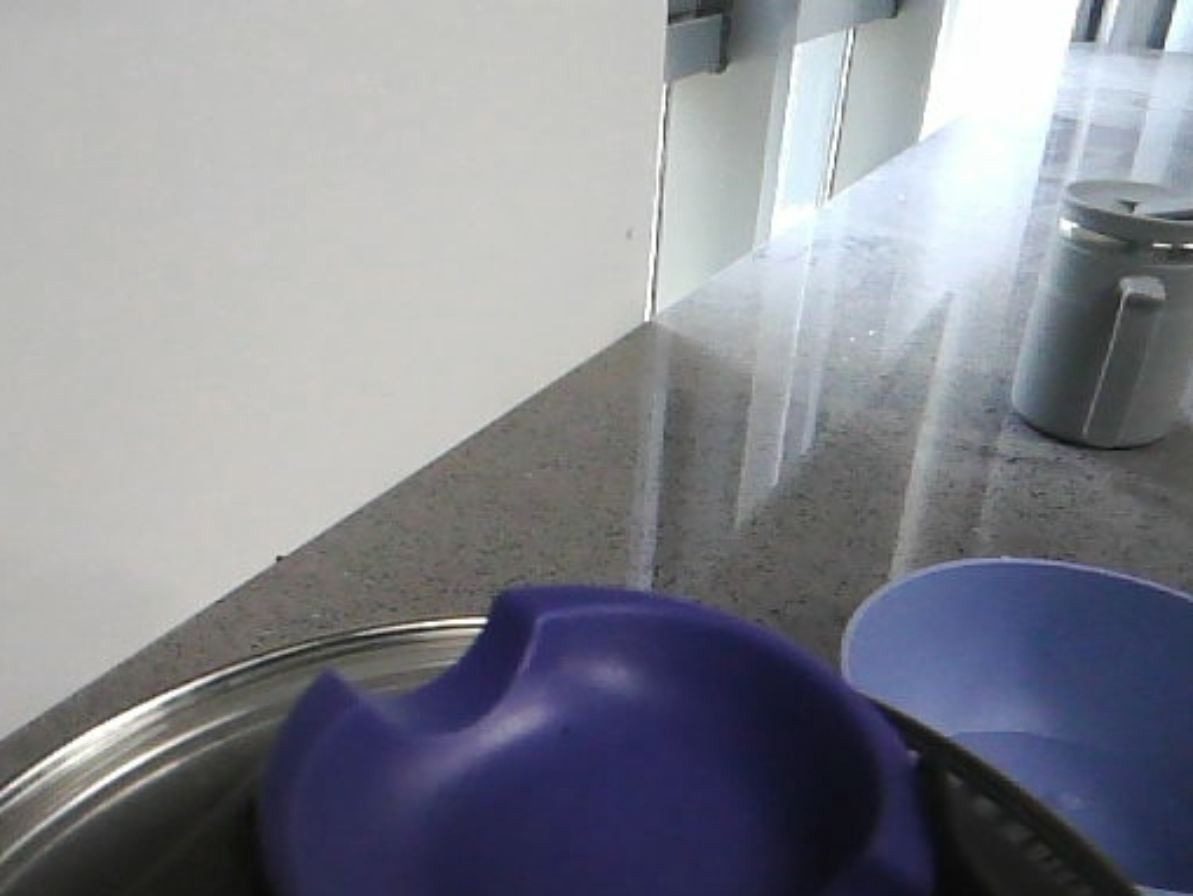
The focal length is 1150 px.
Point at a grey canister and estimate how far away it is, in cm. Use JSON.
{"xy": [1135, 247], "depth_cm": 57.4}
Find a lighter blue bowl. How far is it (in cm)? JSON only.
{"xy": [1173, 728], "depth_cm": 37.9}
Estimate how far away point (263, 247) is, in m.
0.418
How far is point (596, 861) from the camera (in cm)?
9.9
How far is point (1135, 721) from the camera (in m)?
0.388
